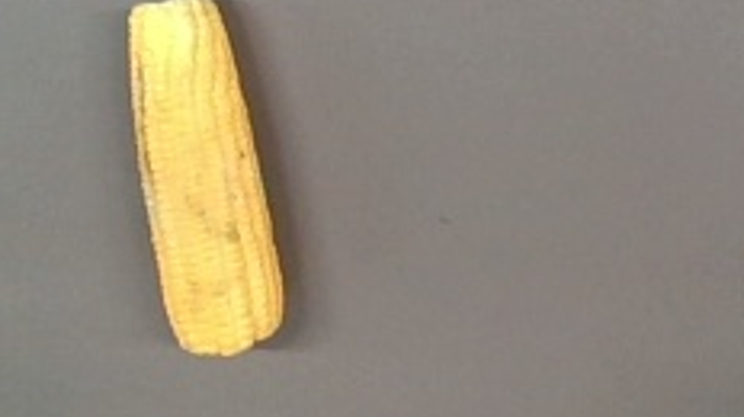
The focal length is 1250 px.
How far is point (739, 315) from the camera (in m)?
0.558
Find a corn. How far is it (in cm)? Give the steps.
Location: (197, 161)
Endpoints: (165, 2), (236, 354)
Apparent size = √((236 - 165)² + (354 - 2)²) = 359 px
Real size ≈ 15.3 cm
Distance from the camera = focal length × real size / apparent size = 1250 × 15.3 / 359 = 53.3 cm
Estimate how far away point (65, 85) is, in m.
0.559
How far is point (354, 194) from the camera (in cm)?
55.9
